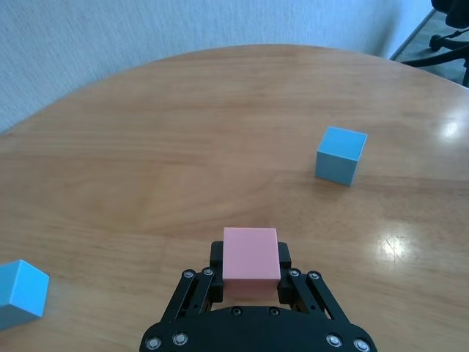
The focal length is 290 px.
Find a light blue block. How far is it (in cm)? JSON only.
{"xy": [341, 147], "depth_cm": 21.6}
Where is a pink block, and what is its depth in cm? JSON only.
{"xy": [251, 265], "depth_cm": 14.6}
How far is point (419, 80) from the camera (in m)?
0.301
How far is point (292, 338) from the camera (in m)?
0.096
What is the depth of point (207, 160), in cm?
26.9
